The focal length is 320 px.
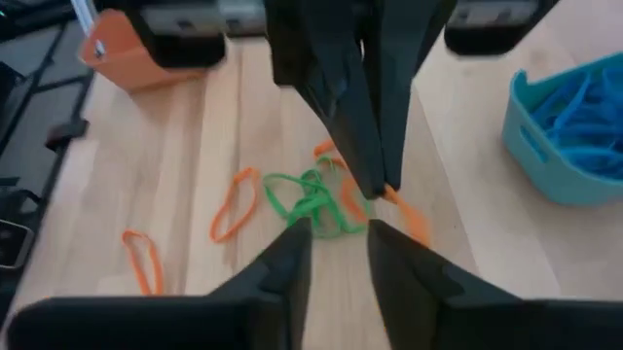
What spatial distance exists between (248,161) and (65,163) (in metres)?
0.24

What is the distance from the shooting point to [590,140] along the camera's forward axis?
0.750 ft

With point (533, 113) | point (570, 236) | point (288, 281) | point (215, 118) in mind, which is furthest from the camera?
point (215, 118)

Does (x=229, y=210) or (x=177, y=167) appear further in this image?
(x=177, y=167)

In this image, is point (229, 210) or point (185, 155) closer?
point (229, 210)

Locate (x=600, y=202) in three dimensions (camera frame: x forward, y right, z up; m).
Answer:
(0.213, 0.196, -0.018)

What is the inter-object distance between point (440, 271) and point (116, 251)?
0.32 m

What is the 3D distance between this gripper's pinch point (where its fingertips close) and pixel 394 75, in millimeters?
58

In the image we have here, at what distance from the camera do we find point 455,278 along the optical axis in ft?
0.22

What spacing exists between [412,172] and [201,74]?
0.29 metres

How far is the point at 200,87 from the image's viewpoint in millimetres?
389

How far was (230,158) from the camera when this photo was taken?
32.4cm

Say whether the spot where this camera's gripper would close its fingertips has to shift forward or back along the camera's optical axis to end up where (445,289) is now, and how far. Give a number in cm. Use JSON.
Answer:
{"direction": "back", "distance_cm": 4.7}

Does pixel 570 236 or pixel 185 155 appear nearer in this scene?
pixel 570 236

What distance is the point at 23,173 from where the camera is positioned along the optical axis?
38.8 cm

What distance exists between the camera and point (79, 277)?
0.981 feet

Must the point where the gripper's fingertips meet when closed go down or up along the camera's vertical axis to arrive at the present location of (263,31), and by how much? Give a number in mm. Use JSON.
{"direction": "up", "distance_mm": 82}

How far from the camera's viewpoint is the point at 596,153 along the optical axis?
211mm

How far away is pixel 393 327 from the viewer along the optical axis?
0.266 ft

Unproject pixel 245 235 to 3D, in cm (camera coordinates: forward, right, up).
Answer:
(28.0, -5.9, -5.2)

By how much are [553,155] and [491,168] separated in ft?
0.20

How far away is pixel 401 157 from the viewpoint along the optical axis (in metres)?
0.11

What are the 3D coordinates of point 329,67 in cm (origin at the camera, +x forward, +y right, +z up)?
(11.1, 0.6, 3.8)

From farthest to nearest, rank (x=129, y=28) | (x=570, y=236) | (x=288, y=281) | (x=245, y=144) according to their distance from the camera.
(x=129, y=28) > (x=245, y=144) > (x=570, y=236) > (x=288, y=281)

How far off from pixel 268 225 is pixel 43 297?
0.752ft

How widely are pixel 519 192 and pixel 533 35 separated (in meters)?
0.18

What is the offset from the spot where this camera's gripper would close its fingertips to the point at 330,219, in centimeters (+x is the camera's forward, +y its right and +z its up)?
(15.9, 0.5, -1.8)
